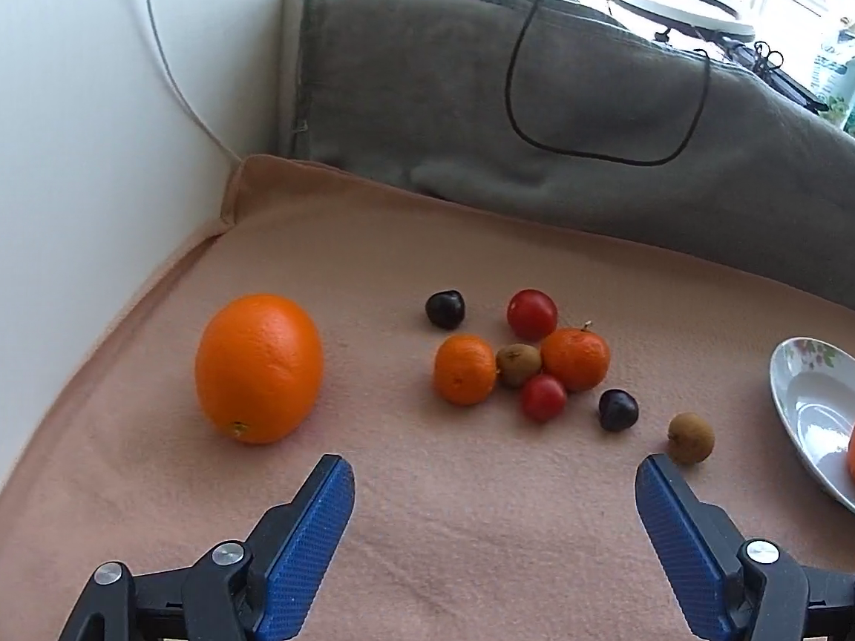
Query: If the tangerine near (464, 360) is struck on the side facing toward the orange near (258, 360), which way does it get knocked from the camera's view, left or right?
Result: right
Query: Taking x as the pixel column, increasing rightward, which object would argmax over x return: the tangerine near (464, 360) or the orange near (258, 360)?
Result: the tangerine
